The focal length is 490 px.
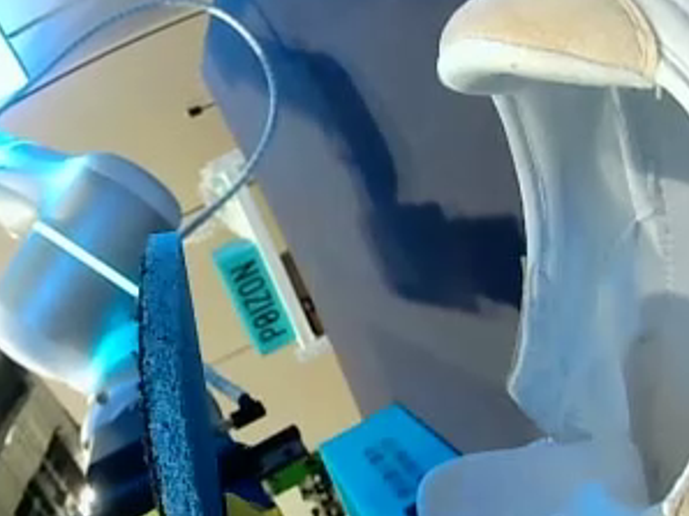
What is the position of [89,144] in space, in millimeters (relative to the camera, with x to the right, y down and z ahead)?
(-1029, -500, 1797)

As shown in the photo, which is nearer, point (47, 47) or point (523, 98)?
point (523, 98)

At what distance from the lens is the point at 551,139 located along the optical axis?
5.45 inches

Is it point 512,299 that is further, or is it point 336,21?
point 336,21

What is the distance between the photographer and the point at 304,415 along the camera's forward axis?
2670 mm

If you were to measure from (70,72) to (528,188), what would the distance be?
2083 millimetres

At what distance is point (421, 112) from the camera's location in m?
0.336

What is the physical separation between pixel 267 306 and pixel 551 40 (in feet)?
5.724

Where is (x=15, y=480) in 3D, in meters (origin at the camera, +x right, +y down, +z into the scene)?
(-4.242, 2.959, 4.900)

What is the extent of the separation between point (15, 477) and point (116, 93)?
230.04 inches

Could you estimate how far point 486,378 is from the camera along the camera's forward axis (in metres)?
0.422

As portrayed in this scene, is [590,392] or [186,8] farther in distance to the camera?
[186,8]

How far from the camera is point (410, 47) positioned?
0.305 metres

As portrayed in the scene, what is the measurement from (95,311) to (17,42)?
1.868 metres

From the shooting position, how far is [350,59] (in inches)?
15.01

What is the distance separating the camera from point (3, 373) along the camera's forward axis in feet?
18.669

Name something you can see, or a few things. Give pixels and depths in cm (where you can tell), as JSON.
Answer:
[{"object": "shoe", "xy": [653, 325]}, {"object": "insole", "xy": [179, 394], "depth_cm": 7.3}]

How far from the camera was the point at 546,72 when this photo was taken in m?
0.081
